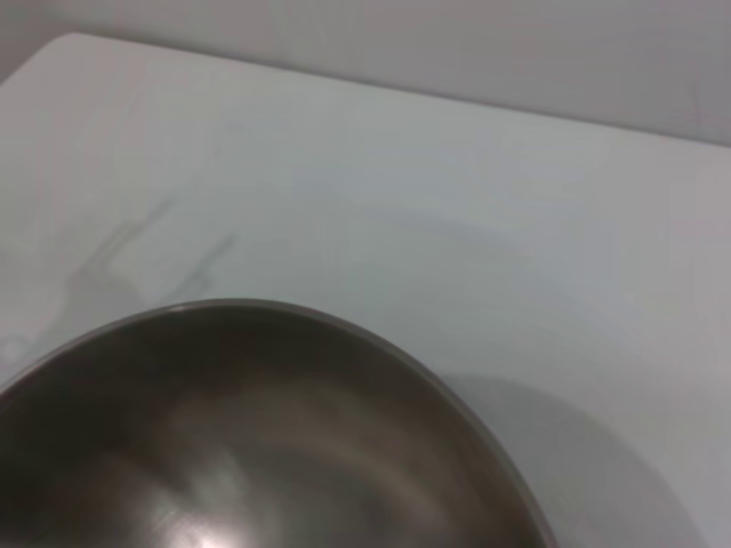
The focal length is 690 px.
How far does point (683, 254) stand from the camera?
0.992 ft

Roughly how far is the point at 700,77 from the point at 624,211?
0.068 metres

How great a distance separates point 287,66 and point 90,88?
6.47 inches

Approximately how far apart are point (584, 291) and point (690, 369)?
2.13 inches

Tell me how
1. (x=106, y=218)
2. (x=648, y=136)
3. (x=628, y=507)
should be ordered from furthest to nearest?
1. (x=106, y=218)
2. (x=648, y=136)
3. (x=628, y=507)

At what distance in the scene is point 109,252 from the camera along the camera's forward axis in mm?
414

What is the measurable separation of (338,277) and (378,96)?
0.137 metres

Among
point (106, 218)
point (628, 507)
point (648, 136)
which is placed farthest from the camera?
point (106, 218)

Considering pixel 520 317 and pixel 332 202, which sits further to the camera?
pixel 332 202

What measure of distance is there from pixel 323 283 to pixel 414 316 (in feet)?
0.179

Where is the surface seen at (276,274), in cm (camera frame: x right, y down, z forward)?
(-5.1, -0.1, 36.5)

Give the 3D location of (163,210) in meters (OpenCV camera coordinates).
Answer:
(-0.127, -0.040, 0.422)

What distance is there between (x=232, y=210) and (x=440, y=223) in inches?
5.04

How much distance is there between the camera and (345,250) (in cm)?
36.1

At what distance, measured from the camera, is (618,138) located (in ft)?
1.149

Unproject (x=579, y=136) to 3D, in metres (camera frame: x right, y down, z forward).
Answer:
(0.107, -0.072, 0.360)

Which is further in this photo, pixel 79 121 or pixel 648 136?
pixel 79 121

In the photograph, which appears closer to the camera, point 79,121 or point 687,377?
point 687,377

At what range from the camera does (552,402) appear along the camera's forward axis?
0.284 metres

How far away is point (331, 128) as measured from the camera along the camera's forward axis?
42.3 cm

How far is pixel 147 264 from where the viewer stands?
39.8 cm

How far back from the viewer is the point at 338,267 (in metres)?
0.355

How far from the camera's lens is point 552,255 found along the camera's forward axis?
32.2 cm
